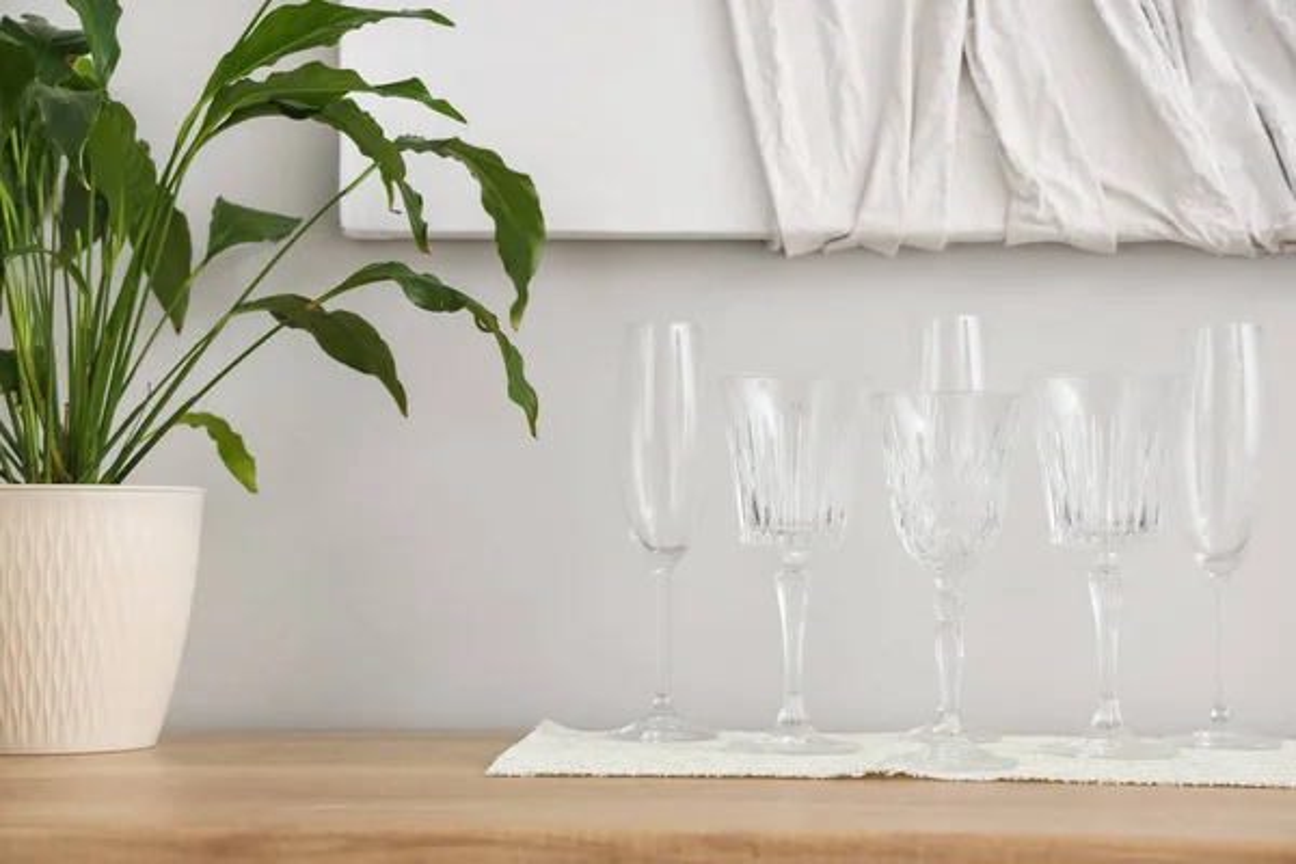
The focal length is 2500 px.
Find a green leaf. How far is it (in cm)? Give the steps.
Location: (318, 91)
Edges: (217, 93), (448, 102)
Span in the image = sqrt((448 - 217)^2 + (102 - 93)^2) = 231 px
Real span: about 11.8 cm
Depth = focal length * real span / span in the image = 2500 * 11.8 / 231 = 127.7 cm
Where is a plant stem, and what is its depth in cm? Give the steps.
Location: (204, 344)
Edges: (111, 471), (372, 165)
Span in the image = sqrt((372 - 111)^2 + (471 - 165)^2) = 402 px
Real span: about 23.2 cm
Depth = focal length * real span / span in the image = 2500 * 23.2 / 402 = 144.3 cm
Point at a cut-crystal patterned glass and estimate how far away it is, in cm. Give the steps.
Location: (793, 504)
Edges: (793, 379), (798, 750)
Span in the image = sqrt((798 - 793)^2 + (750 - 379)^2) = 371 px
Real span: about 18.9 cm
Depth = focal length * real span / span in the image = 2500 * 18.9 / 371 = 127.4 cm
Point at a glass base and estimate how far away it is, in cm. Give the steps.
Location: (1111, 748)
Edges: (1040, 748), (1178, 750)
Span in the image = sqrt((1178 - 1040)^2 + (750 - 748)^2) = 138 px
Real span: about 7.0 cm
Depth = focal length * real span / span in the image = 2500 * 7.0 / 138 = 126.8 cm
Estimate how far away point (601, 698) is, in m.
1.441
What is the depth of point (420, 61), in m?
1.436
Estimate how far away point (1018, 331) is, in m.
1.443
